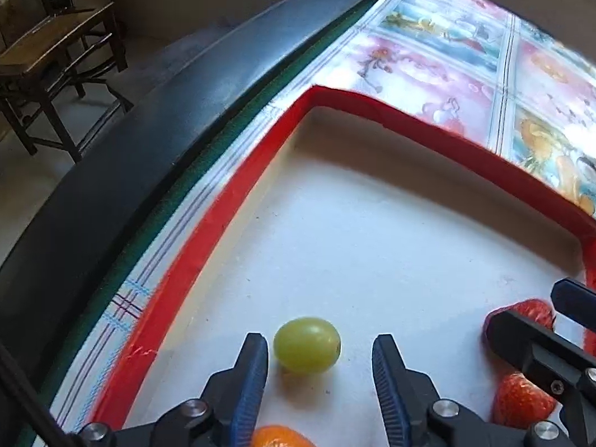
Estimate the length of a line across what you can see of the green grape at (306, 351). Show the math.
Physical span ~ 2.2 cm
Opposite edges: (306, 316), (306, 375)
Span in the image = 375 - 316 = 59 px
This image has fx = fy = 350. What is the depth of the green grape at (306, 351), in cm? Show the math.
Depth = focal length * physical span / span in the image = 350 * 2.2 / 59 = 13.1 cm
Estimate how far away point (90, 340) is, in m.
0.128
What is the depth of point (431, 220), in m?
0.172
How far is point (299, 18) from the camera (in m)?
0.254
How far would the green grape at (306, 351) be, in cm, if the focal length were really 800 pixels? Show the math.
Depth = focal length * physical span / span in the image = 800 * 2.2 / 59 = 29.8 cm
